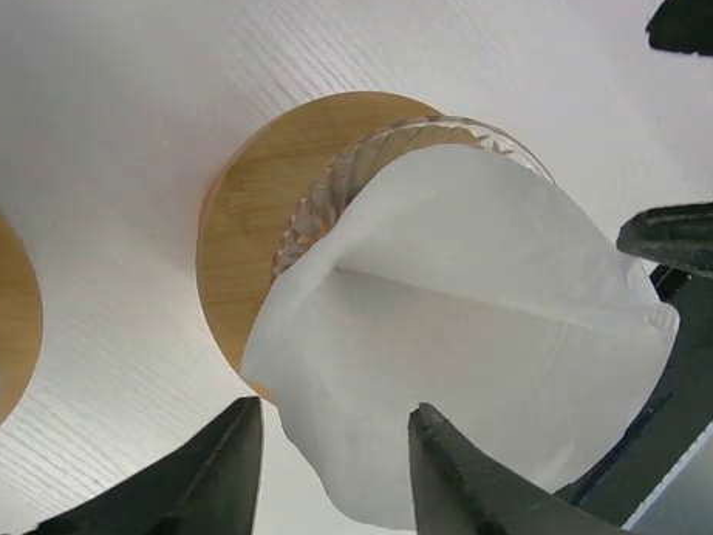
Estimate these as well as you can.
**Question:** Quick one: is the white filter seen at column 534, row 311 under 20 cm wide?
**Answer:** Yes.

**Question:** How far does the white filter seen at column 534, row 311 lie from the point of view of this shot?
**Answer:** 14.8 cm.

